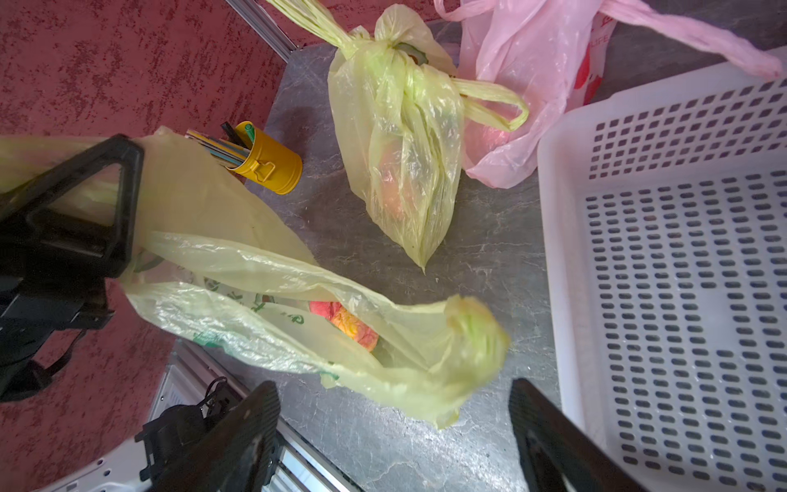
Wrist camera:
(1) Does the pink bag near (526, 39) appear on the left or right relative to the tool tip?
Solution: Easy: right.
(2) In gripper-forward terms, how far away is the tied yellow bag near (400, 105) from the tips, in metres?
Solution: 0.241 metres more.
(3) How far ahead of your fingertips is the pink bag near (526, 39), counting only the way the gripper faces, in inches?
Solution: Something like 9.5 inches.
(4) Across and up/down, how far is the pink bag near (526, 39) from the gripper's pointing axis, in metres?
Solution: You'd move 0.123 metres to the right and 0.129 metres up.
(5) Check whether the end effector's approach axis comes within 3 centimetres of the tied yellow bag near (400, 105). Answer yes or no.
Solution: no
